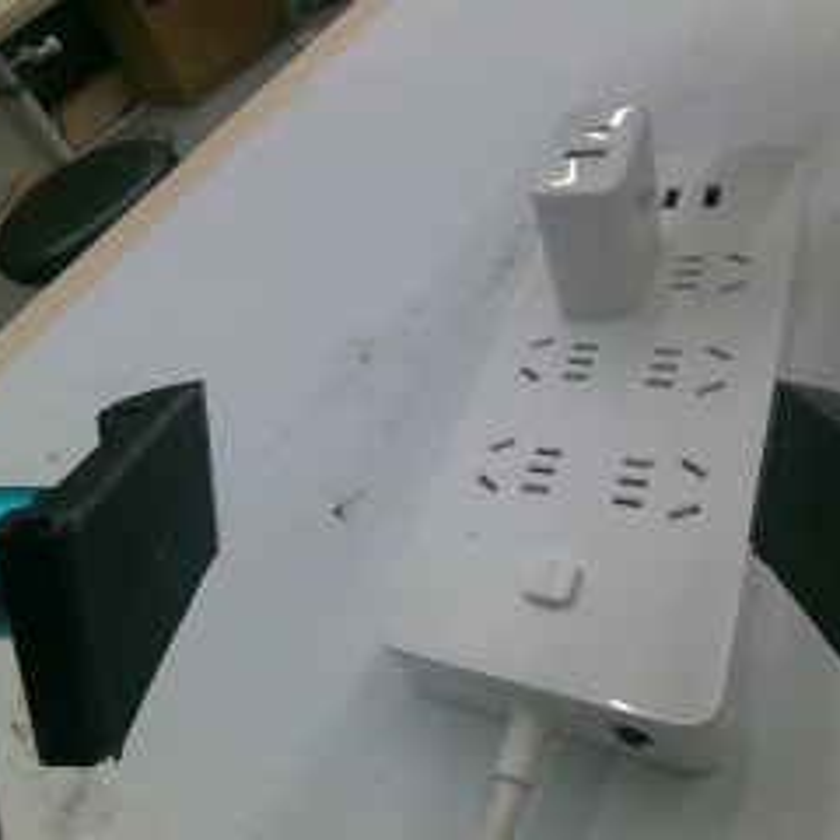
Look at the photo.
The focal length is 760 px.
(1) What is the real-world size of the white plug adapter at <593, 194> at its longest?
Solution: Approx. 64 millimeters.
